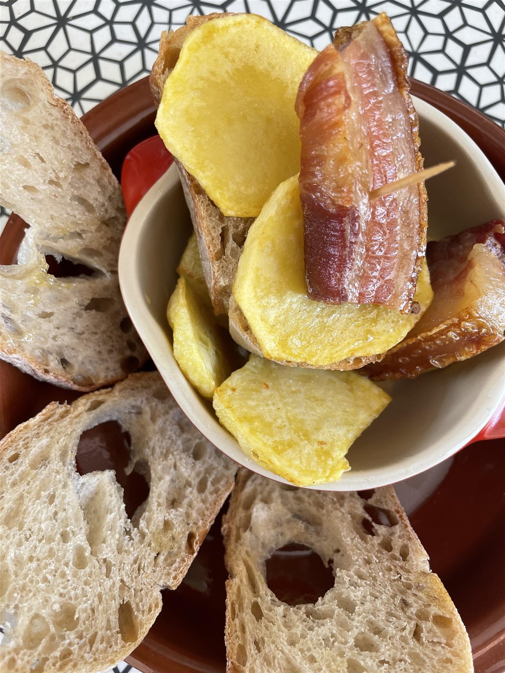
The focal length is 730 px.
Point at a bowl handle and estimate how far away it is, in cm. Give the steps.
Location: (143, 169)
Edge pixels: (126, 214), (160, 137)
Size in the image = √((160 − 126)² + (214 − 137)²) = 84 px
True size ≈ 2.9 cm
Depth = focal length × true size ÷ size in the image = 730 × 2.9 ÷ 84 = 25.2 cm
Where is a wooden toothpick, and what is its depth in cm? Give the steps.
Location: (410, 179)
Edge pixels: (370, 196), (455, 161)
Size in the image = √((455 − 370)² + (196 − 161)²) = 92 px
True size ≈ 2.2 cm
Depth = focal length × true size ÷ size in the image = 730 × 2.2 ÷ 92 = 17.5 cm
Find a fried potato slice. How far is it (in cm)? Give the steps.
Location: (292, 305)
Edge pixels: (246, 241), (378, 359)
Size in the image = √((378 − 246)² + (359 − 241)²) = 177 px
True size ≈ 5.0 cm
Depth = focal length × true size ÷ size in the image = 730 × 5.0 ÷ 177 = 20.6 cm
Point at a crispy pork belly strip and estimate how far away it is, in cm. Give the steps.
Location: (358, 166)
Edge pixels: (356, 26), (364, 303)
Size in the image = √((364 − 356)² + (303 − 26)²) = 277 px
True size ≈ 7.2 cm
Depth = focal length × true size ÷ size in the image = 730 × 7.2 ÷ 277 = 19.0 cm
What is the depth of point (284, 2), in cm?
32.1
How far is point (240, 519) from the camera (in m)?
0.268
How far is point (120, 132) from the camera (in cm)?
26.6
